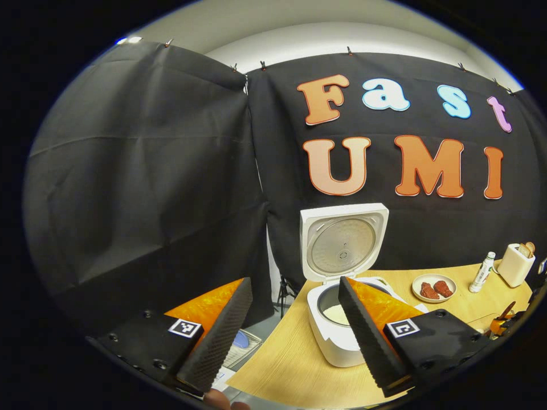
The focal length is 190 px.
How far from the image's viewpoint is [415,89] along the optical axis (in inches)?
19.85

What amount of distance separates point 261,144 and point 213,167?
35.9 cm

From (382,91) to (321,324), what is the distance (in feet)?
3.499

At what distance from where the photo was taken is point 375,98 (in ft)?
2.077

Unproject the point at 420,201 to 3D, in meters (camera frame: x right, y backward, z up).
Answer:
(0.674, -0.638, 0.018)

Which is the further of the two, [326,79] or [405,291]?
[326,79]

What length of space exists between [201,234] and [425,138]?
1.092 metres

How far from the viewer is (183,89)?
0.564 m

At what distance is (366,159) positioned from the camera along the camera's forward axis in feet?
2.409

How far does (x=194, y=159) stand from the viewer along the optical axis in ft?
2.153

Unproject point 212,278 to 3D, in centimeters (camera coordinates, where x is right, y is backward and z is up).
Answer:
(-27.0, -69.6, -35.6)

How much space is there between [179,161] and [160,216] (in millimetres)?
236

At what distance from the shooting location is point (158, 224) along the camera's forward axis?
52.3 centimetres

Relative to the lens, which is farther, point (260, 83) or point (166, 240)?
point (260, 83)

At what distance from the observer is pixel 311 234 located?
411 millimetres

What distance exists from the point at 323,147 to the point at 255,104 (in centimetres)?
52.4

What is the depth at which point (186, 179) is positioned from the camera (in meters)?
0.627

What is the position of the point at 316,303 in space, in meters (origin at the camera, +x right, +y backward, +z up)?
(0.103, -0.398, -0.290)

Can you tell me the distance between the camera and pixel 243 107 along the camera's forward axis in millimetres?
910

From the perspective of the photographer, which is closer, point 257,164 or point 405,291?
point 405,291

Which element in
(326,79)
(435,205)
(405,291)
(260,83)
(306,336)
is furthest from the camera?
(260,83)

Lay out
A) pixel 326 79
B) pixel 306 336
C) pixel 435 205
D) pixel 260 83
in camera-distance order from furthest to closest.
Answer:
1. pixel 260 83
2. pixel 326 79
3. pixel 435 205
4. pixel 306 336

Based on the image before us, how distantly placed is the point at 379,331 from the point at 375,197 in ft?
2.705
